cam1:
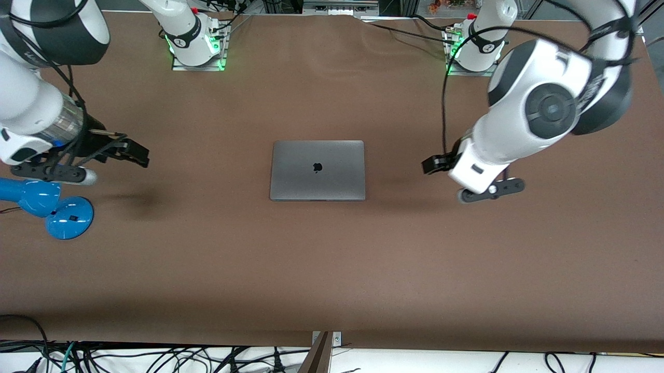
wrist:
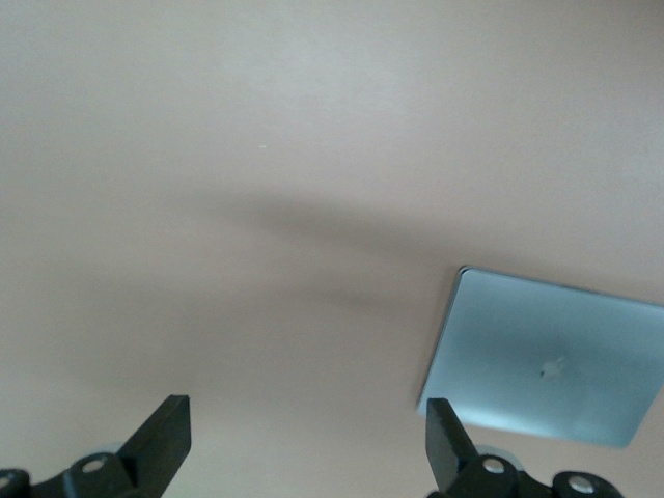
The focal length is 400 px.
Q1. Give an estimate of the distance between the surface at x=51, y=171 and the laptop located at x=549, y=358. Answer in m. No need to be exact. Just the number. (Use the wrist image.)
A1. 0.63

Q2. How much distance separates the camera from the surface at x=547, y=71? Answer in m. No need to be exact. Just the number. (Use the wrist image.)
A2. 0.42

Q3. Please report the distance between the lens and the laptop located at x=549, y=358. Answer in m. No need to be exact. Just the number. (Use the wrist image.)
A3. 0.51

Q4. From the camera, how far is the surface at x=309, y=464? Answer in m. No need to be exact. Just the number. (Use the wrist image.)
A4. 0.56

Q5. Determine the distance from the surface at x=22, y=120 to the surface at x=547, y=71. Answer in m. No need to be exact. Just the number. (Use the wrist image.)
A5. 0.56

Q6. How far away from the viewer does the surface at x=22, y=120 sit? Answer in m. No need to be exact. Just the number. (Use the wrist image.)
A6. 0.42

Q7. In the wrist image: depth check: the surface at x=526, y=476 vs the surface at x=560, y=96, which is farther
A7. surface at x=560, y=96

